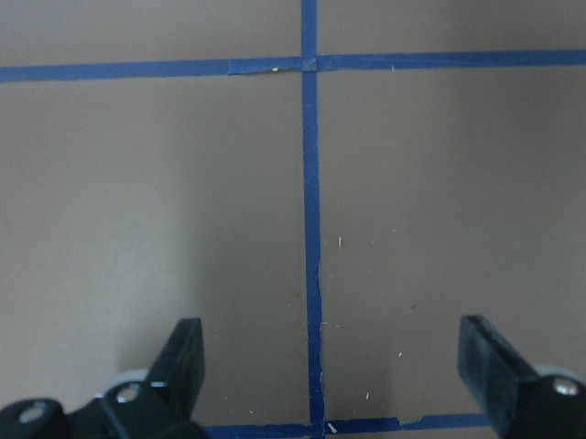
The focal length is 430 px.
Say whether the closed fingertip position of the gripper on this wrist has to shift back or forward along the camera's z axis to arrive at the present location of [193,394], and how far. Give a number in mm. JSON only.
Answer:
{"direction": "back", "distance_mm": 27}

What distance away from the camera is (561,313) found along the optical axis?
284 millimetres

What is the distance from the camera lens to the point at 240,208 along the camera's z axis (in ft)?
0.898

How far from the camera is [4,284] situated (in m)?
0.275

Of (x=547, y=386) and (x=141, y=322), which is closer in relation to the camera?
(x=547, y=386)

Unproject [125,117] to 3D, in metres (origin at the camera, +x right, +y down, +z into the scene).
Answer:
(-0.109, -0.063, 0.268)

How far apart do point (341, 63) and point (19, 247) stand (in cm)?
23.6

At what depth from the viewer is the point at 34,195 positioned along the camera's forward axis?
27.1 centimetres

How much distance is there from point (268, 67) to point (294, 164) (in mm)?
62

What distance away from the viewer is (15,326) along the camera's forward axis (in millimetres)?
277

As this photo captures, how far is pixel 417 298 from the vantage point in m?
0.281

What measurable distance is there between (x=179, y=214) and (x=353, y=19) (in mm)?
164

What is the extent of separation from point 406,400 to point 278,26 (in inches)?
10.10

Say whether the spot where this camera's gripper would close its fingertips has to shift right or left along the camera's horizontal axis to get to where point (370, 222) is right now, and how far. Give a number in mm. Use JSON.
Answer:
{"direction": "right", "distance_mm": 34}

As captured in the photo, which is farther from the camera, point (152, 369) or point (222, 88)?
point (222, 88)

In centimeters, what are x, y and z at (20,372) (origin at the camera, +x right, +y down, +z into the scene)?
(-18.4, 10.2, 27.9)

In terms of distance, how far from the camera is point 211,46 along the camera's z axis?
26.6 centimetres

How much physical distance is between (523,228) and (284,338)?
17.2 cm

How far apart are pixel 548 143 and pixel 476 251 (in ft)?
0.274

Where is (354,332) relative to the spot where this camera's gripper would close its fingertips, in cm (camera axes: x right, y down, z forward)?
(2.4, 3.7, 12.2)

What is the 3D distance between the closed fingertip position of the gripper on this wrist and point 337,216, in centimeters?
12.4

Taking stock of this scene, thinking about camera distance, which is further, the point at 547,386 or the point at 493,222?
the point at 493,222

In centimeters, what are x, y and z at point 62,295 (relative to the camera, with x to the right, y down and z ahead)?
(-15.4, 5.0, 27.6)

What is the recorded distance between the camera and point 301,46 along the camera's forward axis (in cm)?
26.7

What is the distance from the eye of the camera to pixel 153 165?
0.888 ft
